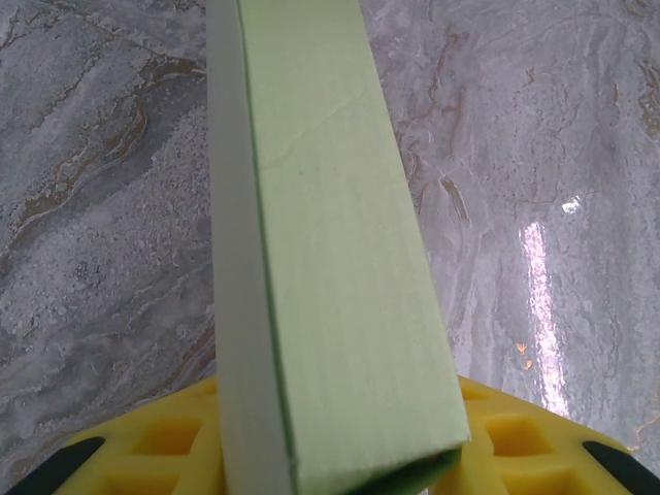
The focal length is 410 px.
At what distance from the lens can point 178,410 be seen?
73 mm

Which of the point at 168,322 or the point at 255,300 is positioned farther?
the point at 168,322

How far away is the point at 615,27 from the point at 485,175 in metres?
0.134

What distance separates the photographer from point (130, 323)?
0.184 meters

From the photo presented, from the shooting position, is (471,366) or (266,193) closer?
(266,193)

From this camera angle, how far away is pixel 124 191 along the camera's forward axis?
0.672 ft

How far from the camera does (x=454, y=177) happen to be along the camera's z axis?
0.207 metres

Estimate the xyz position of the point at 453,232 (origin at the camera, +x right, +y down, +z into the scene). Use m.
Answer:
(0.058, -0.008, 0.197)

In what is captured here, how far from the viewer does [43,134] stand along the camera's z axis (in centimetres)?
21.6

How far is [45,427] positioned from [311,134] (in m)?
0.178

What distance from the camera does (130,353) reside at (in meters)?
0.179

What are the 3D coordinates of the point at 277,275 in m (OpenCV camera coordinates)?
(-0.009, 0.004, 0.064)

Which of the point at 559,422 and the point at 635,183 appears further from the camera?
the point at 635,183

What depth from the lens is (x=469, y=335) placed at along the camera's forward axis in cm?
18.1

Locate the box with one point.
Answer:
(330, 259)

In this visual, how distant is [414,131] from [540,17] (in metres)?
0.115

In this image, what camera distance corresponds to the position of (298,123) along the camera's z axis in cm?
8.0

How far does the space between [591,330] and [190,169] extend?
0.208 m
